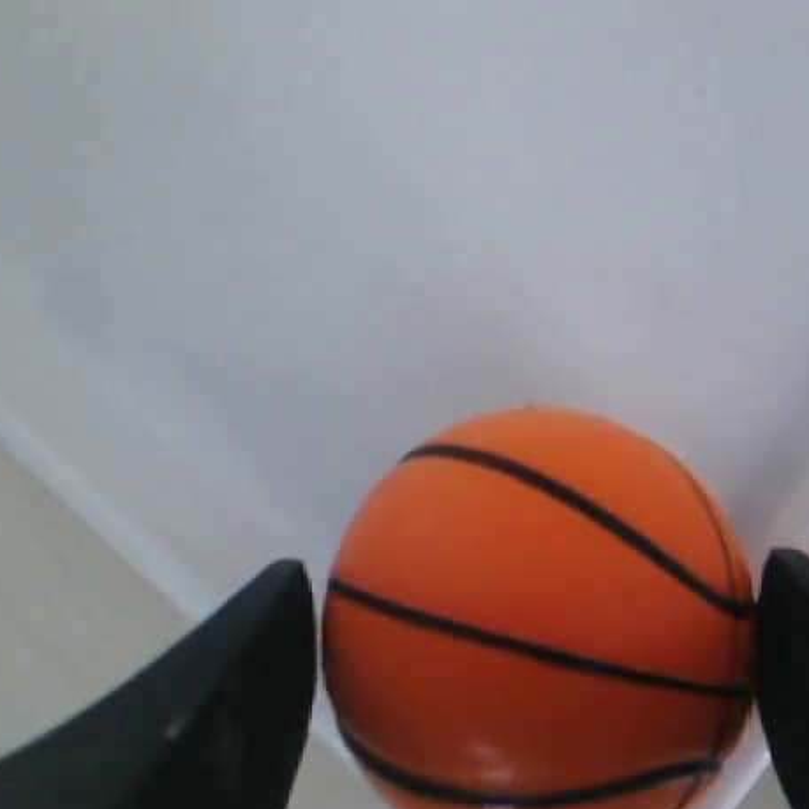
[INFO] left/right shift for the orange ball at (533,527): Left: 0.2 centimeters
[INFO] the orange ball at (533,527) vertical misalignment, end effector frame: Up: 2.3 centimeters
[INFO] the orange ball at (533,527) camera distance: 10.1 centimeters
